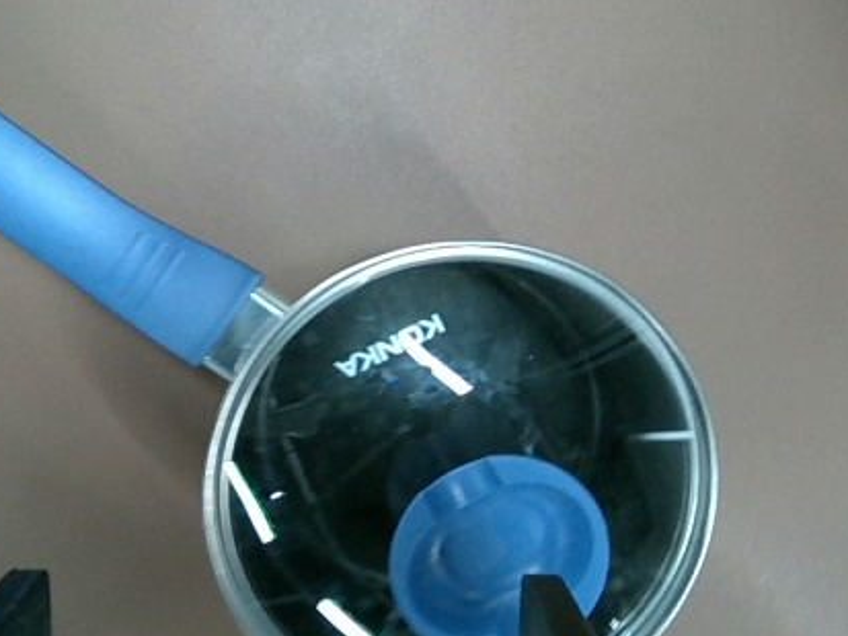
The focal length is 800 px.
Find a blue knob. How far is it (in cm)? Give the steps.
Position in the image: (499, 563)
Endpoints: (400, 616), (592, 497)
Apparent size = √((592 − 400)² + (616 − 497)²) = 226 px
True size ≈ 6.1 cm
Distance = focal length × true size ÷ apparent size = 800 × 6.1 ÷ 226 = 21.6 cm
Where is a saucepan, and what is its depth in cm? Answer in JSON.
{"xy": [465, 483], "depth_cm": 21.7}
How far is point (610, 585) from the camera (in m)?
0.28
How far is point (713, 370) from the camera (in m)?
0.35
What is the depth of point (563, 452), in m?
0.28
